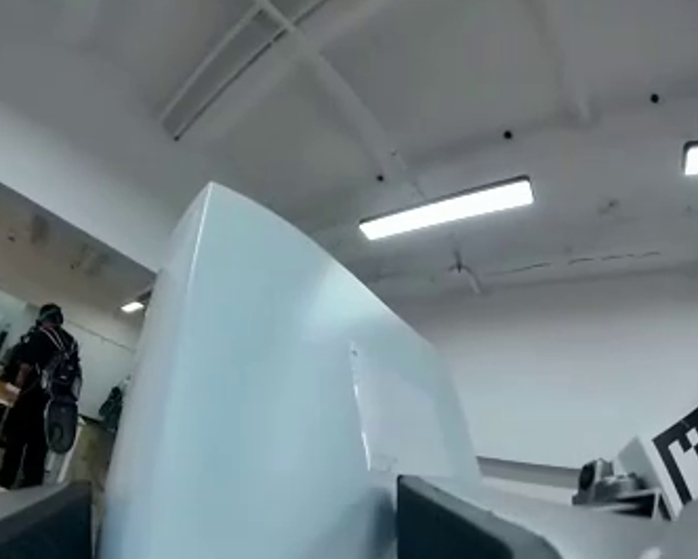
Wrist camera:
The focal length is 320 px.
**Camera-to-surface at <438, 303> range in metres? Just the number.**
3.91

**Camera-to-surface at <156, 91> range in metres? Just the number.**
2.41

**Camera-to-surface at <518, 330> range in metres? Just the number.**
3.24

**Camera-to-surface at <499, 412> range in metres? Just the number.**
2.92

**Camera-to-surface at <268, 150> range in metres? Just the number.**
2.94

